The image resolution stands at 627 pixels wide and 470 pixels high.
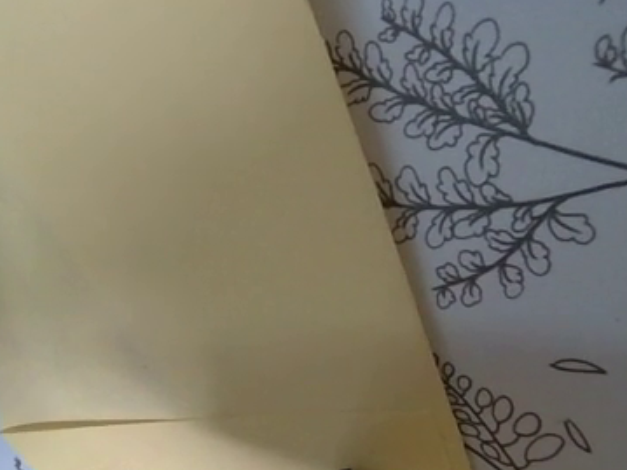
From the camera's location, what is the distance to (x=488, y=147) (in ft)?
0.241

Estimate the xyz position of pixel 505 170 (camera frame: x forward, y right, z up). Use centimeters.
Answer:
(7.3, 1.9, 0.7)

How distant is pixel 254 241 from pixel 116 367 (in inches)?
1.49

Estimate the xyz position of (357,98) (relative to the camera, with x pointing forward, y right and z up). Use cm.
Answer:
(7.9, 0.5, 1.5)

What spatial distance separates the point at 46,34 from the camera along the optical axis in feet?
0.322

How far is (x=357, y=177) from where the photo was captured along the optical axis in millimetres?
81

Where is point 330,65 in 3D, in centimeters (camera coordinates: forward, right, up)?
(7.9, 0.2, 1.9)

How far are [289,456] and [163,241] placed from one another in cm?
3.5

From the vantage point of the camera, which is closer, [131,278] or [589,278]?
[589,278]

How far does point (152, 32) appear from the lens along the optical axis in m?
0.089

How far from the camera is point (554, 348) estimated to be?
0.075m

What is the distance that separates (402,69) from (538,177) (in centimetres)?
1.8

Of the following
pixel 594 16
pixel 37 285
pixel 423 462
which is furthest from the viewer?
pixel 37 285

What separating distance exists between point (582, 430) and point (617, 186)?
0.027 meters

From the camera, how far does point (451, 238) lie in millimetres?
78

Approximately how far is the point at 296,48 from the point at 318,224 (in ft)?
0.069

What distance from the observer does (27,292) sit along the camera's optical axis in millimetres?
116

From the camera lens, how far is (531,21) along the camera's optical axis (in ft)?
0.225

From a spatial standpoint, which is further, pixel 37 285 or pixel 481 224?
pixel 37 285

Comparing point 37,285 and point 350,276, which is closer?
point 350,276

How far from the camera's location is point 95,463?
0.390 feet

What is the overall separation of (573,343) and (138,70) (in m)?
0.063

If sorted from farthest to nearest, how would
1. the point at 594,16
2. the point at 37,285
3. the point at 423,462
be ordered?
the point at 37,285 → the point at 423,462 → the point at 594,16
